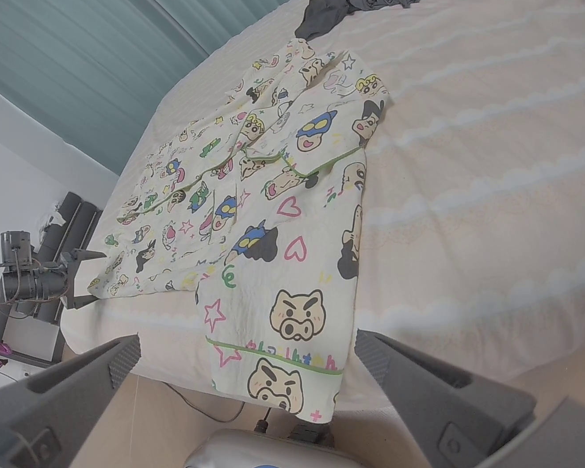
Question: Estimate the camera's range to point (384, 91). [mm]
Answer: approximately 226mm

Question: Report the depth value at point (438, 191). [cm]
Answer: approximately 16.8cm

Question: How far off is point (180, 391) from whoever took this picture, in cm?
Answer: approximately 68.3cm

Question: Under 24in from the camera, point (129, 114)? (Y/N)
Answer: N

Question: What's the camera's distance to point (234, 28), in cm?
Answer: approximately 111.8cm

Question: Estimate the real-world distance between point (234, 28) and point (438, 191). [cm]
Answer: approximately 165.5cm

